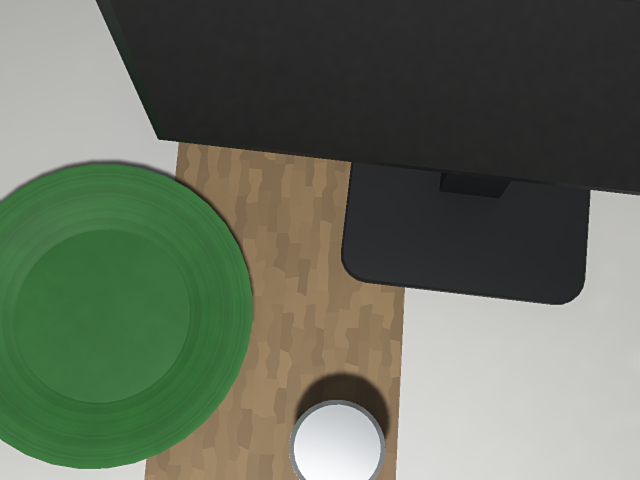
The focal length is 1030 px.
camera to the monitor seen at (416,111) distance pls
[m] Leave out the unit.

0.716

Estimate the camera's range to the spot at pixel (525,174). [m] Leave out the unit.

0.824

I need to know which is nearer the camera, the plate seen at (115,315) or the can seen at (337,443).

can

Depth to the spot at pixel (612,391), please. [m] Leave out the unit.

0.906

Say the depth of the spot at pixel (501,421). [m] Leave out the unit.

0.899

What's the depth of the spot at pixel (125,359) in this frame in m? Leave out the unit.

0.902

